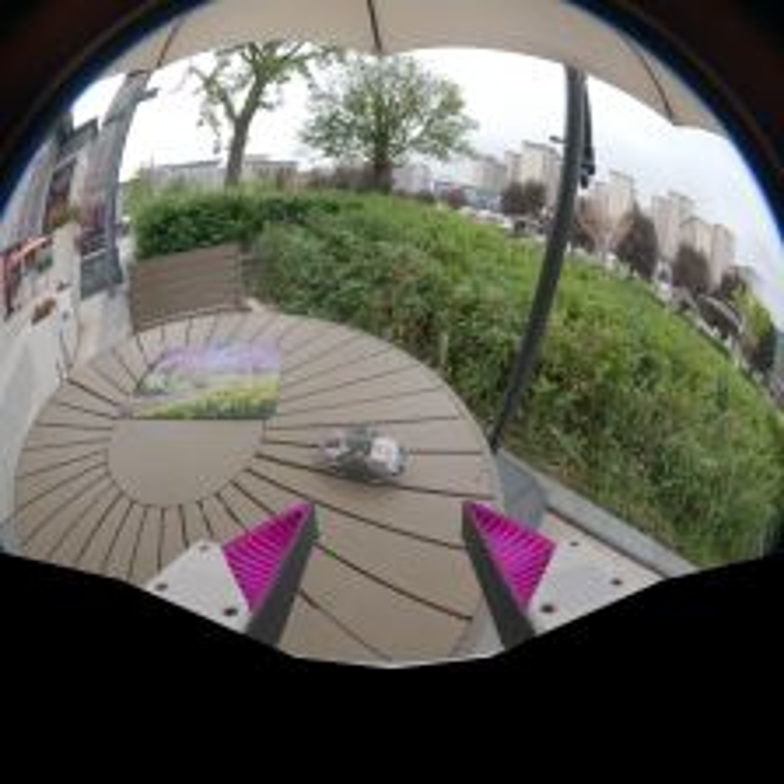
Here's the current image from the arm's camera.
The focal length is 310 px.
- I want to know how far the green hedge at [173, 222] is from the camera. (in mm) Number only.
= 2288
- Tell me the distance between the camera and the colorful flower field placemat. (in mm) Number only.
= 444
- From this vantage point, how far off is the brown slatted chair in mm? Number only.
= 954
